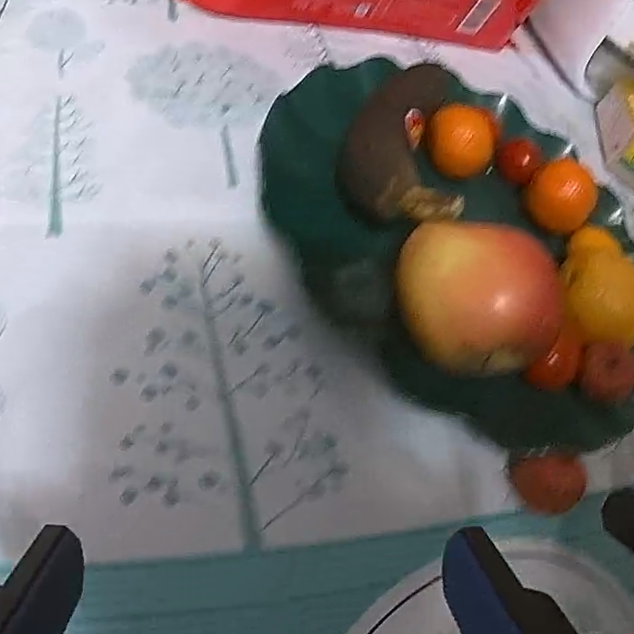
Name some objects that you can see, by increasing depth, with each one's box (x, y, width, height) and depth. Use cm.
- red apple: [396, 221, 167, 153]; 17.9 cm
- small red fruit: [508, 453, 79, 62]; 19.4 cm
- small red fruit: [524, 322, 60, 69]; 21.7 cm
- brown banana: [337, 63, 127, 160]; 21.9 cm
- orange tangerine: [427, 104, 69, 75]; 25.2 cm
- orange tangerine: [524, 158, 74, 77]; 25.3 cm
- small red fruit: [496, 138, 49, 48]; 27.4 cm

